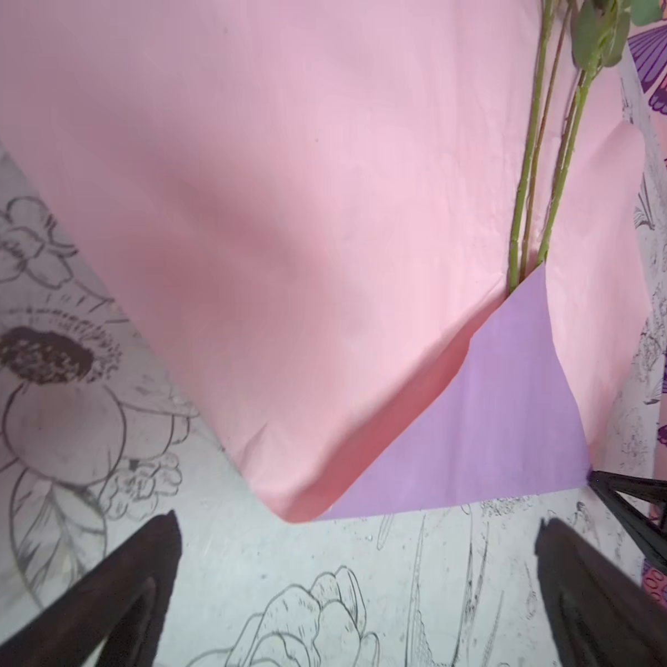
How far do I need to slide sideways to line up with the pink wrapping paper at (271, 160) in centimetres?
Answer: left 3.3
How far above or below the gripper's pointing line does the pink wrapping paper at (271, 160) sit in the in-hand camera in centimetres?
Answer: up 7.5
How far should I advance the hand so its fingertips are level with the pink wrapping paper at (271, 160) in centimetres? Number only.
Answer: 10.7
